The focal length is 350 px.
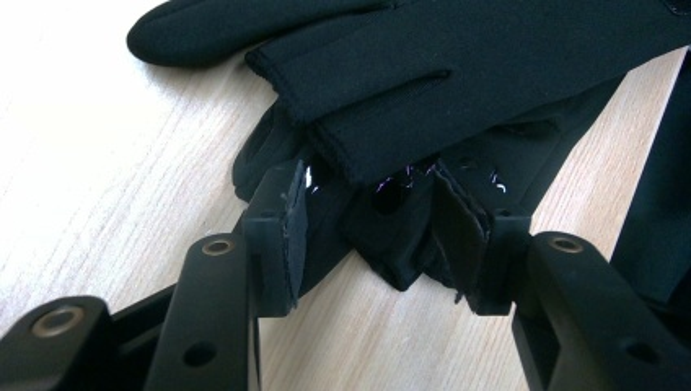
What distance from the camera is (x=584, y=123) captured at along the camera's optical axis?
0.463 ft

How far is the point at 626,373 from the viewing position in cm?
4.4

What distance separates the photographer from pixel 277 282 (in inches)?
3.12

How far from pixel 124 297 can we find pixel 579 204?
0.573 feet

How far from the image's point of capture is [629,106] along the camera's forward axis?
15.7 centimetres

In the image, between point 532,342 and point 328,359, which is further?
point 328,359

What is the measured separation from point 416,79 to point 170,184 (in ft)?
0.279

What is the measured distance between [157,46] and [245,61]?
0.027 meters

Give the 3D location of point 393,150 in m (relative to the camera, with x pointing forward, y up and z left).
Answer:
(0.107, 0.013, -0.015)

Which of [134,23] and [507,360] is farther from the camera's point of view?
[507,360]

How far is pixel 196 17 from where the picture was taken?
10.3 centimetres

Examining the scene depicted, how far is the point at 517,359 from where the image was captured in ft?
0.455

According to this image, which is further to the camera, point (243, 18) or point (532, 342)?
point (243, 18)

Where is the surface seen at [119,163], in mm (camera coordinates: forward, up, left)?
(110, 10, 70)

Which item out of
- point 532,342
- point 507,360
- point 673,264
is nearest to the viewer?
point 532,342

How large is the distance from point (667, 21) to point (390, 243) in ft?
0.409

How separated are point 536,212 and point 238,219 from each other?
0.117 metres

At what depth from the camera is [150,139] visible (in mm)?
112

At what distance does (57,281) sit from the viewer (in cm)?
10.4

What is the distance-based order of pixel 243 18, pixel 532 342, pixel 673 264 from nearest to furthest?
pixel 532 342 → pixel 243 18 → pixel 673 264

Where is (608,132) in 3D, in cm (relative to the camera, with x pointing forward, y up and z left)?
(15.4, 2.7, -11.7)

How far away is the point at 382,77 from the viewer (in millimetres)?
106
